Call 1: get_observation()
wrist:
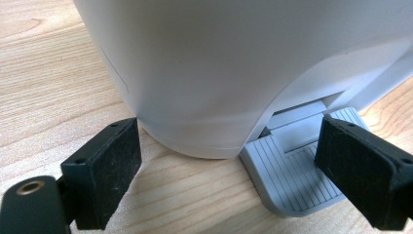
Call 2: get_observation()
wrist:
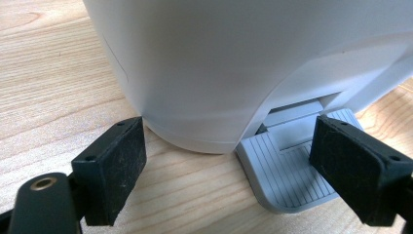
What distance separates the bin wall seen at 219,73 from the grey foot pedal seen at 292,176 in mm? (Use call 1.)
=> 58
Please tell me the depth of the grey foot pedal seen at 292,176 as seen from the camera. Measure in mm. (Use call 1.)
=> 89
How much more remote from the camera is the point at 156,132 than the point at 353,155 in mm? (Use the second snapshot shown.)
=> 35
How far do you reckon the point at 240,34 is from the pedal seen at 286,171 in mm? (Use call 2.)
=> 75
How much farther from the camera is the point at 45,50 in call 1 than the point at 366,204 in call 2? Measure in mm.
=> 78
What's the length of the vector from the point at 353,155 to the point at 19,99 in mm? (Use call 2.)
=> 163
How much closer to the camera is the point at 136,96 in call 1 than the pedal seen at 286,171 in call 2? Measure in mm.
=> 21
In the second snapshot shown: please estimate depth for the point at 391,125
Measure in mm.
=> 137
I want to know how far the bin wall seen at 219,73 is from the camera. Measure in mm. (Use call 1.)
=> 58
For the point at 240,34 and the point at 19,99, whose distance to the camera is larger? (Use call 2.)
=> point at 19,99
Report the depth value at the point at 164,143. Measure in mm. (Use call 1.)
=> 108
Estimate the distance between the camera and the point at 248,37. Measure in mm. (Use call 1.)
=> 48
